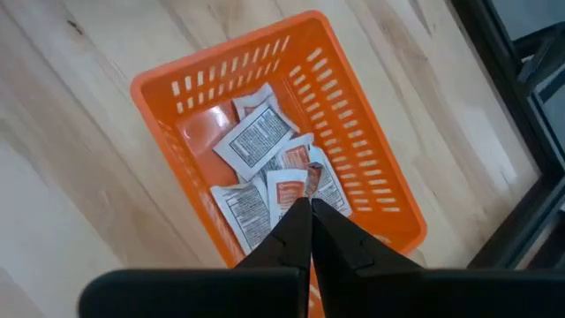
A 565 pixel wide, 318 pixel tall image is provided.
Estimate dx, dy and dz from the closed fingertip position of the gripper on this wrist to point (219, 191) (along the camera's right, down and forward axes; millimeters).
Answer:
(-51, 1, 75)

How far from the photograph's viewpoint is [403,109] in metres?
0.244

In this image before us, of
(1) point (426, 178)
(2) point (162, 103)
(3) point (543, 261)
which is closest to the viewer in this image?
(2) point (162, 103)

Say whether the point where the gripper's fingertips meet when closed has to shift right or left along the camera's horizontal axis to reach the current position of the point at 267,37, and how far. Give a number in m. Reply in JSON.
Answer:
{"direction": "left", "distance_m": 0.018}

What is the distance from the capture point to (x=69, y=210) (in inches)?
6.31

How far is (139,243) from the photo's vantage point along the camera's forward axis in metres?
0.170

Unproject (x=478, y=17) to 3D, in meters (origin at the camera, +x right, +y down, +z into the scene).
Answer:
(0.185, -0.136, 0.269)

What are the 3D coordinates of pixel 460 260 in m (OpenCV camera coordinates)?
(0.156, 0.087, 0.250)

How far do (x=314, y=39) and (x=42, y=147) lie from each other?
166 mm

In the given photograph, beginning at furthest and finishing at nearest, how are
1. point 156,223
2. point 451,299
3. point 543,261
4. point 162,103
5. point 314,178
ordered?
point 543,261
point 314,178
point 156,223
point 162,103
point 451,299

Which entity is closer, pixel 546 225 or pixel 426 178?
pixel 426 178

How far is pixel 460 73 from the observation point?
270 millimetres

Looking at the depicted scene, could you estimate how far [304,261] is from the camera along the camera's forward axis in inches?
2.43

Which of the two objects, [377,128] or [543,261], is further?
[543,261]

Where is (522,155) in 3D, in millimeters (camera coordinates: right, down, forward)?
(242, -6, 288)

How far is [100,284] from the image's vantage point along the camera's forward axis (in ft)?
0.116

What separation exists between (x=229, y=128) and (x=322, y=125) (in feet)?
0.210

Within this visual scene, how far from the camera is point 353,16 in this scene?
0.774ft

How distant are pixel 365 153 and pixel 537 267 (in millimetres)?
228

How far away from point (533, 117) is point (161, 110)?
33.1 cm

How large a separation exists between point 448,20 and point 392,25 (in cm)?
6.8

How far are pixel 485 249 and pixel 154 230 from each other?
0.278m

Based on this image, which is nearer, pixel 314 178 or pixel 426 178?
pixel 314 178

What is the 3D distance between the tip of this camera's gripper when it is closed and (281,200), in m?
0.085

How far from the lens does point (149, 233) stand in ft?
0.566

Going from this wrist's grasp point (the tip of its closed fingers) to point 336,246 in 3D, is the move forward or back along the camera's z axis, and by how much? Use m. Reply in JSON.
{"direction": "back", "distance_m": 0.039}

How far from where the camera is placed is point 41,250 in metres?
0.155
